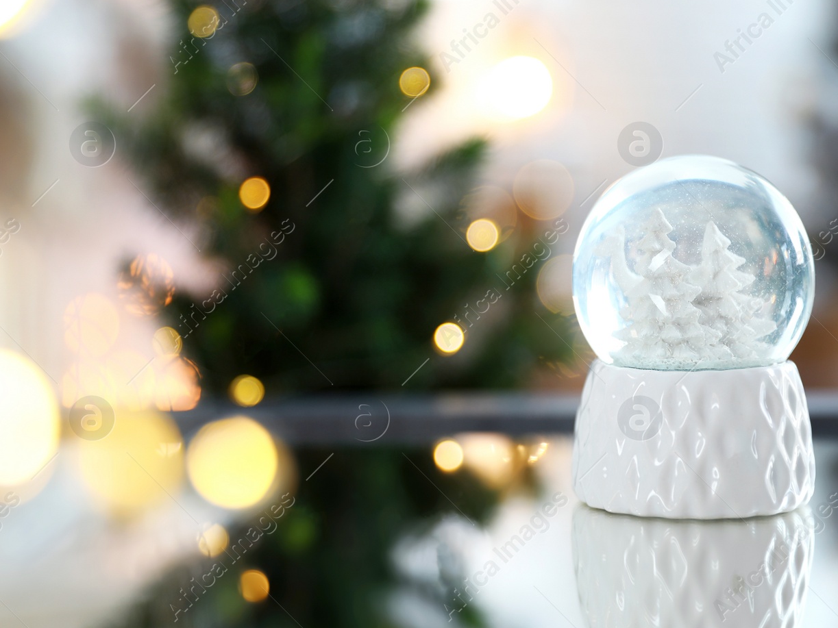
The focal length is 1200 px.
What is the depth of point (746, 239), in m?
0.326
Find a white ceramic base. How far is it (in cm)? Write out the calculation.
Location: (693, 442)
Endpoints: (575, 442), (810, 444)
Size in the image = √((810 − 575)² + (444 − 442)²) = 235 px
Actual size ≈ 6.1 cm
Distance from the camera = focal length × actual size ÷ size in the image = 1200 × 6.1 ÷ 235 = 31.1 cm
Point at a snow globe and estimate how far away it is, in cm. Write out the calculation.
Location: (695, 346)
Endpoints: (691, 155), (695, 517)
Size in the image = √((695 − 691)² + (517 − 155)²) = 362 px
Actual size ≈ 9.7 cm
Distance from the camera = focal length × actual size ÷ size in the image = 1200 × 9.7 ÷ 362 = 32.2 cm
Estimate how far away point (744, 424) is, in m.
0.307
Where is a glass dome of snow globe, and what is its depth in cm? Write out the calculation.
Location: (693, 269)
Endpoints: (573, 269), (814, 267)
Size in the image = √((814 − 573)² + (269 − 267)²) = 241 px
Actual size ≈ 6.6 cm
Distance from the camera = focal length × actual size ÷ size in the image = 1200 × 6.6 ÷ 241 = 32.9 cm
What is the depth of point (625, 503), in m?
0.312
